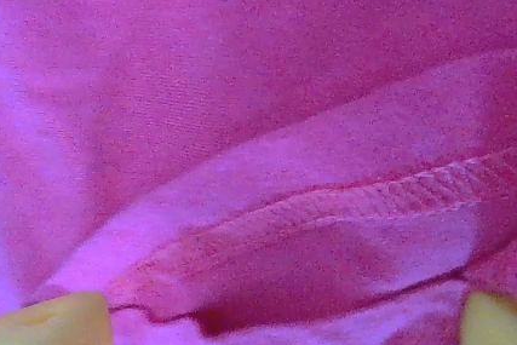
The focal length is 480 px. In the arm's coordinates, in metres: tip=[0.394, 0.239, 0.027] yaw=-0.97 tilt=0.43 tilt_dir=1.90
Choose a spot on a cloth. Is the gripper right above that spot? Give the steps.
Cloth: pixel (281, 97)
Going straight down, the gripper lands at: (307, 283)
Offset right in the picture ~ -0.005 m
Offset up in the picture ~ 0.040 m
Picture right, in the arm's axes = (cos(yaw), sin(yaw)) = (cos(-0.97), sin(-0.97)) = (0.565, -0.825)
Picture up, in the arm's axes = (-sin(yaw), cos(yaw)) = (0.825, 0.565)
Move = offset right * picture right + offset up * picture up = -0.005 * (0.565, -0.825) + 0.040 * (0.825, 0.565) = (0.030, 0.027) m
Goal = tip + move = (0.394, 0.239) + (0.030, 0.027) = (0.424, 0.266) m
Length of the move = sqrt(0.030**2 + 0.027**2) = 0.040 m
Lined up (within 0.02 m)? 0.040 >= 0.02, so no
